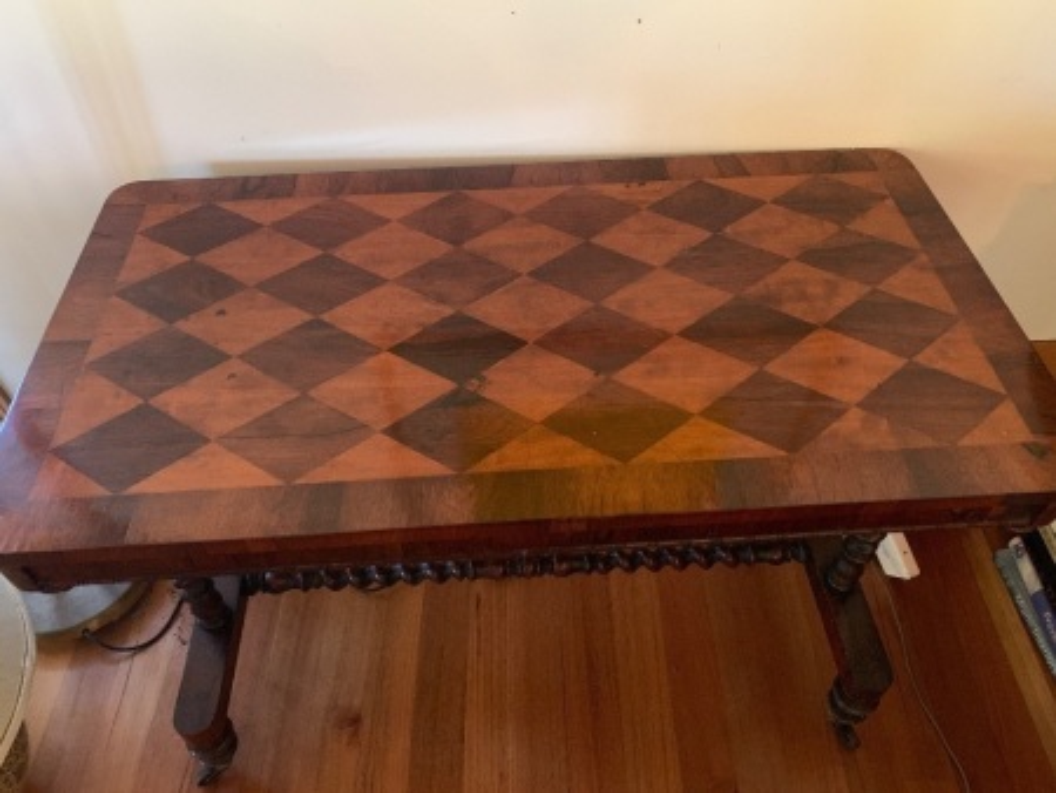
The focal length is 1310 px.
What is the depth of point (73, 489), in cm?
148.0
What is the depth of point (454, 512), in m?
1.454
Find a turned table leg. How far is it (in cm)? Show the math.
Position in the image: (848, 629)
Opposite edges: (838, 538), (857, 744)
Size in pixels = √((857 - 838)² + (744 - 538)²) = 207 px
Actual size ≈ 29.0 cm
Depth = focal length · actual size / size in pixels = 1310 · 29.0 / 207 = 183.5 cm
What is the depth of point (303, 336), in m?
1.638
